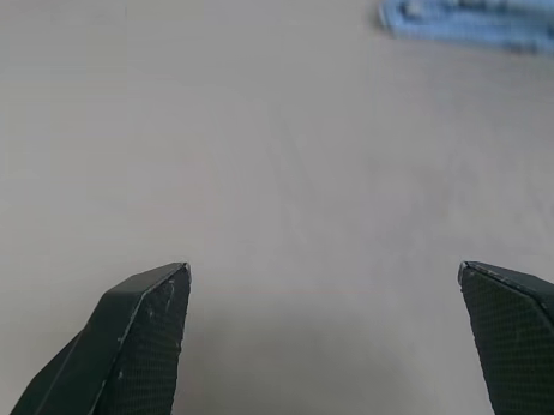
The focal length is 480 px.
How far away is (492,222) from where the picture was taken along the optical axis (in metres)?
0.208

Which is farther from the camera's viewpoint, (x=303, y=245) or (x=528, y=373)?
(x=303, y=245)

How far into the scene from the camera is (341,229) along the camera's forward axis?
20.5 cm

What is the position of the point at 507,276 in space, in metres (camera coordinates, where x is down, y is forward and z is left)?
(0.013, 0.087, -0.043)

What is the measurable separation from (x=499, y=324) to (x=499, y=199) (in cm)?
15.1

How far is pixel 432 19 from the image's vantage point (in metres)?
0.356

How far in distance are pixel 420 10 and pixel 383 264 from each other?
0.819ft

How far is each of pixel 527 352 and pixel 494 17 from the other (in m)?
0.333

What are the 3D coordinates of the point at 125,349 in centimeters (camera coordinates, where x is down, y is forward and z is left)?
(2.0, 6.6, 2.1)

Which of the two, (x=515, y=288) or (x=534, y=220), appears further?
(x=534, y=220)

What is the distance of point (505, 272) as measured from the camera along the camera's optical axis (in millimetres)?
89

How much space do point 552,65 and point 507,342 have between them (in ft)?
1.006

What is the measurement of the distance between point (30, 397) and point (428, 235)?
0.172m

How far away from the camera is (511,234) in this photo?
7.94 inches

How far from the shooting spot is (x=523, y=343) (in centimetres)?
7.5

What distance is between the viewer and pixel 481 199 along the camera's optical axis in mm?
220

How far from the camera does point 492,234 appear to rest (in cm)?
20.2

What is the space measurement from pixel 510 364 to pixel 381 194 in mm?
148

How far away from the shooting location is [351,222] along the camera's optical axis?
0.685ft

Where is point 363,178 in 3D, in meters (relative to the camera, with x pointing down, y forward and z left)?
(-0.014, 0.234, -0.043)
